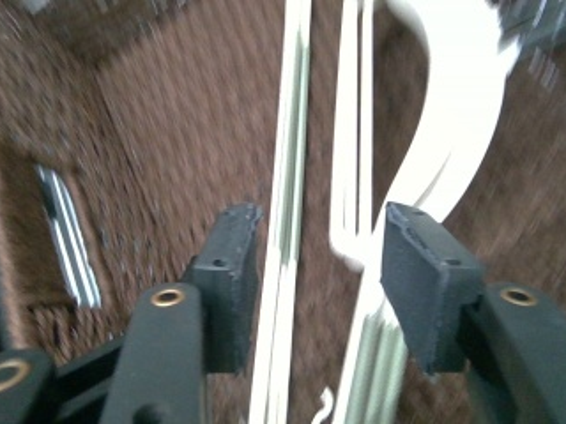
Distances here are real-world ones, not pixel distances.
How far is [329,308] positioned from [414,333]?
14.1 centimetres

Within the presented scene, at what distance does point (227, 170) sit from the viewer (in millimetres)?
265

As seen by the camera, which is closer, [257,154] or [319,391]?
[319,391]

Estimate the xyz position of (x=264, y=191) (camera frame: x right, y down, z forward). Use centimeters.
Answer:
(-1.2, -1.3, 25.2)

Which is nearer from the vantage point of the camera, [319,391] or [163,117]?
[319,391]

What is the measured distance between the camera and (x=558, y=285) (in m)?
0.19

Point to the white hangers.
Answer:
(287,177)

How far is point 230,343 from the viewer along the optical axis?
0.07 metres

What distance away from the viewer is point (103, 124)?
0.935ft

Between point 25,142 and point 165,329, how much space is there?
0.18 metres

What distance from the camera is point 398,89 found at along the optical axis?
238mm

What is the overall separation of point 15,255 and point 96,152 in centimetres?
11.7

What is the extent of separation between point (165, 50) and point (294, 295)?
0.22 meters

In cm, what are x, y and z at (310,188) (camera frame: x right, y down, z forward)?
(1.7, -1.5, 24.3)

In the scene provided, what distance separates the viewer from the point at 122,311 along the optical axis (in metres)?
0.19

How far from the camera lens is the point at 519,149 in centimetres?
21.0

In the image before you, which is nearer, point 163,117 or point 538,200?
point 538,200

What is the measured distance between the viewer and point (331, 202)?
0.770 ft
